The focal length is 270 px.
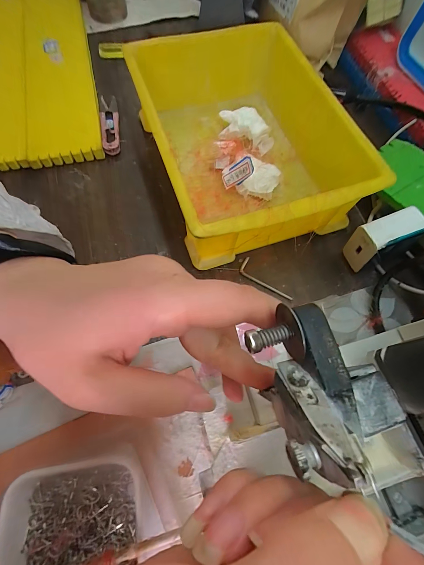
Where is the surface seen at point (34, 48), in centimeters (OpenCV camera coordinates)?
(-24.7, -32.6, 37.1)

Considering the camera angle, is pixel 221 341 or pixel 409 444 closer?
pixel 221 341

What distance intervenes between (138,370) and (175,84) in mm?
324

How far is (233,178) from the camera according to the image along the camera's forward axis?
283mm

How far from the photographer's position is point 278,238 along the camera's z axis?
259 mm

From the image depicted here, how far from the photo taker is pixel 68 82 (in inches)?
13.36

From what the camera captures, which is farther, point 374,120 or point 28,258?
point 374,120

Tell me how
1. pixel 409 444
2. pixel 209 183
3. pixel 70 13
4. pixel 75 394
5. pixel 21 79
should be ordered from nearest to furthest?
pixel 75 394 → pixel 409 444 → pixel 209 183 → pixel 70 13 → pixel 21 79

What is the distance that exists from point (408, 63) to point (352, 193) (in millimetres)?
304

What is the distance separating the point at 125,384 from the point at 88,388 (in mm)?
15

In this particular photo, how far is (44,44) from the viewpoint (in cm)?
36.0

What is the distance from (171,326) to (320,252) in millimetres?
212

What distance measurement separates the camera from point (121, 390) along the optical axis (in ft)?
0.383

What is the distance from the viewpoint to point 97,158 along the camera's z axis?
0.310 metres

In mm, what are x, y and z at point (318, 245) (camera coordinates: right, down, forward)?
(111, -39, 277)

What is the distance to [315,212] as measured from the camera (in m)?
0.206

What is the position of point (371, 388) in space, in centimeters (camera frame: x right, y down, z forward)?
(6.4, 4.3, 10.8)

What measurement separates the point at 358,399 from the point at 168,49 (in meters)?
0.344

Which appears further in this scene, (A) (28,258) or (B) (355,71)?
(B) (355,71)

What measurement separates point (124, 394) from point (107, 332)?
0.100 feet

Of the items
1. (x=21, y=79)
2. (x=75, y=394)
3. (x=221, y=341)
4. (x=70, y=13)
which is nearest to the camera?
(x=75, y=394)

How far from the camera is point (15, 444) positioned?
0.201 metres

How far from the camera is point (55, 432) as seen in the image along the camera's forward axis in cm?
20.5
